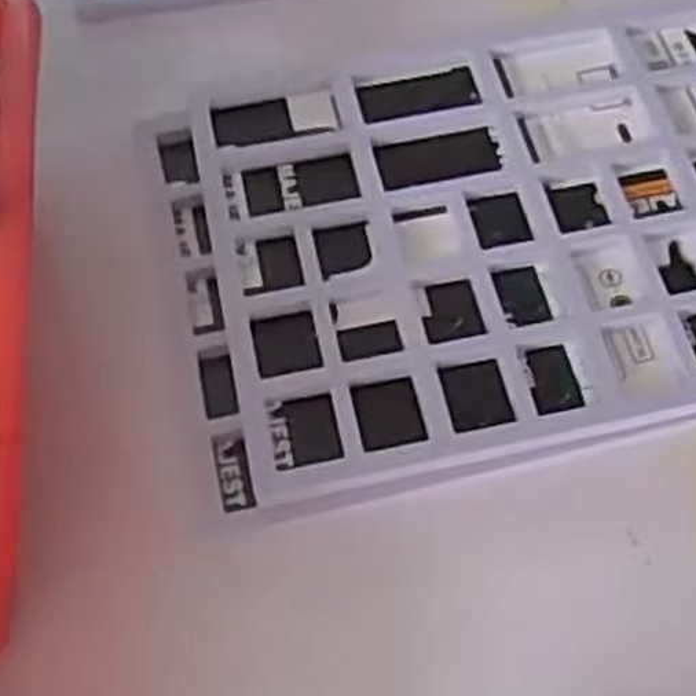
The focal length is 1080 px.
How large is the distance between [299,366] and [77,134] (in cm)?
25.7

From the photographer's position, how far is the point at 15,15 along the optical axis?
69.1 centimetres

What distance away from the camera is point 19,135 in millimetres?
624

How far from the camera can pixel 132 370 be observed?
2.218ft

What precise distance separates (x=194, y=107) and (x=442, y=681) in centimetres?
44.2

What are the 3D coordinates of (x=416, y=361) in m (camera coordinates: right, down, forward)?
(0.042, 0.008, 0.655)

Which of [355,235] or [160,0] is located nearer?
[355,235]

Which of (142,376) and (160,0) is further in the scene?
(160,0)

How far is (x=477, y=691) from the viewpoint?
548 millimetres

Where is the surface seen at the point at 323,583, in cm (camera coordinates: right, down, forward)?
(-1.3, 12.5, 57.1)

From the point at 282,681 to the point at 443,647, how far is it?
0.085 m

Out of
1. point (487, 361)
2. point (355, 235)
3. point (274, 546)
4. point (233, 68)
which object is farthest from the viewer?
point (233, 68)

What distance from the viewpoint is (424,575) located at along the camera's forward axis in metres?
0.575

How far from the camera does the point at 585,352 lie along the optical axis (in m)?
0.649

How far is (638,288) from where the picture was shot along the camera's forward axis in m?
0.670

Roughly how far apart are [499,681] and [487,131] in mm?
389

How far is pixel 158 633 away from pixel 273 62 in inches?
17.26

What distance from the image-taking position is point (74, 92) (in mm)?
817

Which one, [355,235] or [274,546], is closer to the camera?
[274,546]

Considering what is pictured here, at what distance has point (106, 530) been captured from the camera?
0.606 metres

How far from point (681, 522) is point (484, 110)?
0.332 meters

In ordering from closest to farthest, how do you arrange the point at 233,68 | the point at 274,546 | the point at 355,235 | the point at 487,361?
the point at 274,546
the point at 487,361
the point at 355,235
the point at 233,68

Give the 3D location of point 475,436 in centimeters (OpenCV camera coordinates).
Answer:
(7.4, 5.2, 62.2)
